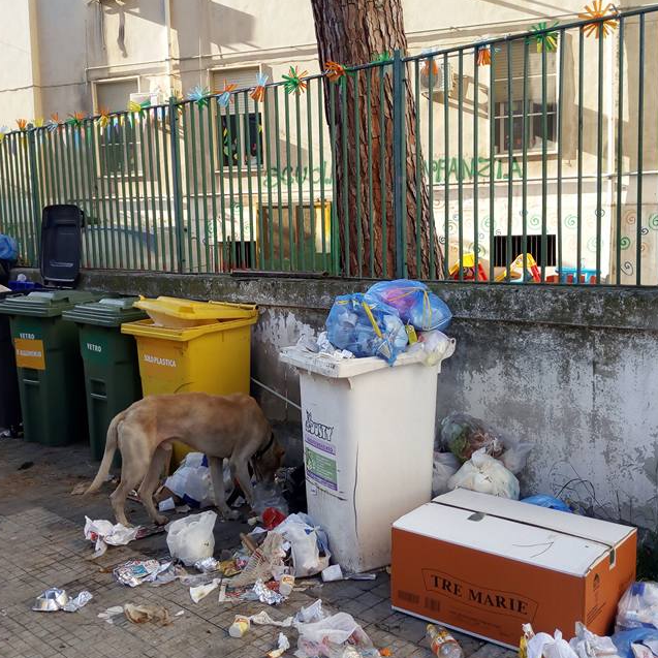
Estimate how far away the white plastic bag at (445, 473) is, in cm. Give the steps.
Edges: (439, 451), (436, 495)
True span: about 25.6 cm
Span in the image = sqrt((439 - 436)^2 + (495 - 451)^2) = 44 px
Focal length: about 810 px
Depth = focal length * true span / span in the image = 810 * 25.6 / 44 = 471.3 cm
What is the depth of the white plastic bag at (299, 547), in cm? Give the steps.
Edges: (288, 515), (317, 574)
True span: about 33.9 cm
Span in the image = sqrt((317 - 288)^2 + (574 - 515)^2) = 66 px
Depth = focal length * true span / span in the image = 810 * 33.9 / 66 = 416.0 cm
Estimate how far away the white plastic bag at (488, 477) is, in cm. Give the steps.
Edges: (448, 481), (520, 492)
True span: about 40.0 cm
Span in the image = sqrt((520 - 448)^2 + (492 - 481)^2) = 73 px
Depth = focal length * true span / span in the image = 810 * 40.0 / 73 = 443.8 cm
